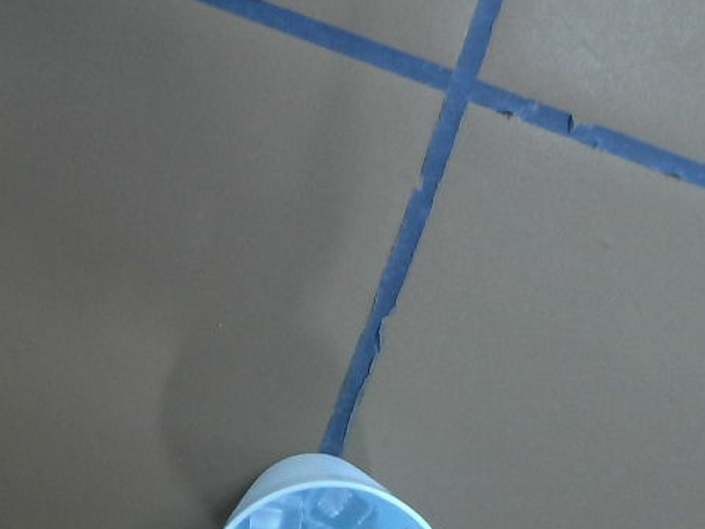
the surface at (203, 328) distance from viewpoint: 0.272 m
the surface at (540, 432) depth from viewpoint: 0.285 m
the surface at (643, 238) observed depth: 0.294 m
